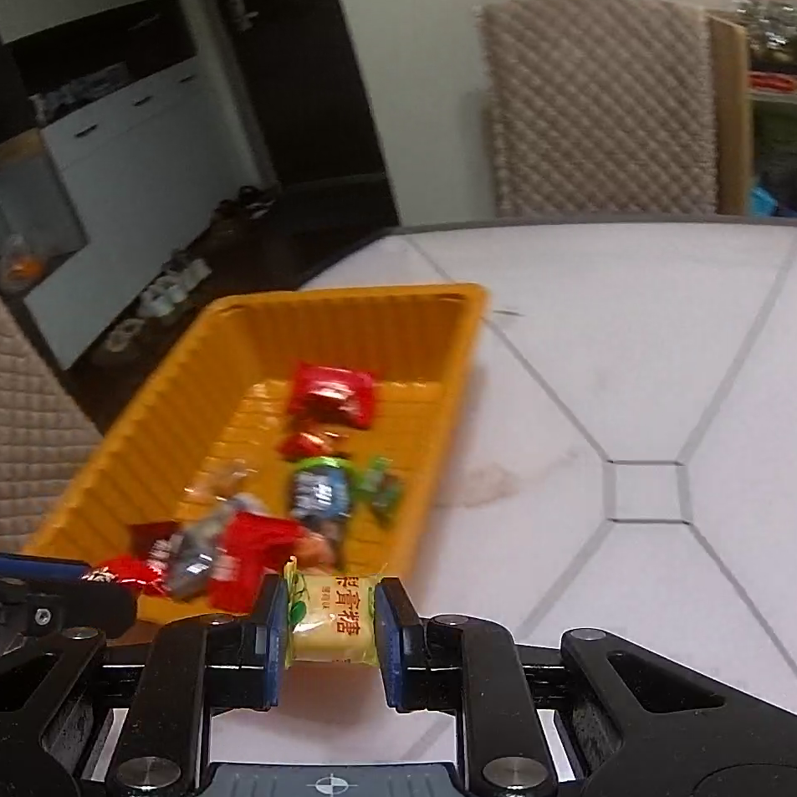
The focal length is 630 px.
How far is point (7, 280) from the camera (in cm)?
197.5
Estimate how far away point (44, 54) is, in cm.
188.9
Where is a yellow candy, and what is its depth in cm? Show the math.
Location: (333, 613)
Opposite edges: (331, 662), (337, 576)
Size in the image = √((337 − 331)² + (662 − 576)²) = 86 px
True size ≈ 2.0 cm
Depth = focal length × true size / size in the image = 630 × 2.0 / 86 = 14.7 cm
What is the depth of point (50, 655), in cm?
8.3
